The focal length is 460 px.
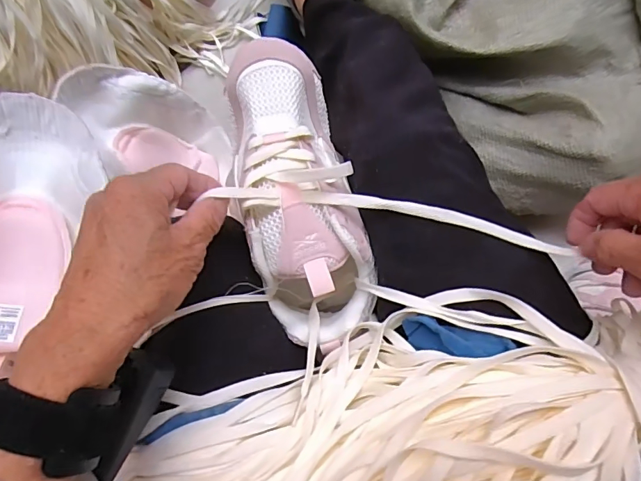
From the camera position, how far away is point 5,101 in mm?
324

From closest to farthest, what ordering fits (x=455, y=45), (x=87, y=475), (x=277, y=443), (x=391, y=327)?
(x=87, y=475), (x=277, y=443), (x=391, y=327), (x=455, y=45)

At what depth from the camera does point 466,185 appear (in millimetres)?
317

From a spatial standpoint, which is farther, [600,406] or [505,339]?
[505,339]

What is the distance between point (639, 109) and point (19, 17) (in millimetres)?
662

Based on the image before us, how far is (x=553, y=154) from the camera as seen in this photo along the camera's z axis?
49.7 centimetres

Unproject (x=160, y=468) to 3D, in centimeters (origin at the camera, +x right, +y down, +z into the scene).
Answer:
(-9.5, 13.5, 27.1)

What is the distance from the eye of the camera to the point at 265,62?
1.080ft

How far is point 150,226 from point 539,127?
446mm

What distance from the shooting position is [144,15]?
0.557 metres

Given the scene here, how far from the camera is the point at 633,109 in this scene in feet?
1.573

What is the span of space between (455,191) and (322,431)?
178 mm

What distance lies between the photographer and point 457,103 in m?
0.556

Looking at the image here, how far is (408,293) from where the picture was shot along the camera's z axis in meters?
0.312

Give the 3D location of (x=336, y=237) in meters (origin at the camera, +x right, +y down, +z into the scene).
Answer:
(0.011, -0.002, 0.312)

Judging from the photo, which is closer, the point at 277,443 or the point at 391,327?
the point at 277,443

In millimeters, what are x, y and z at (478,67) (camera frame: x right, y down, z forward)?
(176, -193, 509)

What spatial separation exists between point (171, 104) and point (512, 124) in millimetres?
375

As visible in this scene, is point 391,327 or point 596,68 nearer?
point 391,327

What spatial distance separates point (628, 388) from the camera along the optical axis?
9.59 inches

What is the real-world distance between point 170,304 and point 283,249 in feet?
0.319

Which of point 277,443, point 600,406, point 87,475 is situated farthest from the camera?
point 277,443

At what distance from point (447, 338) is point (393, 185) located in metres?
0.108
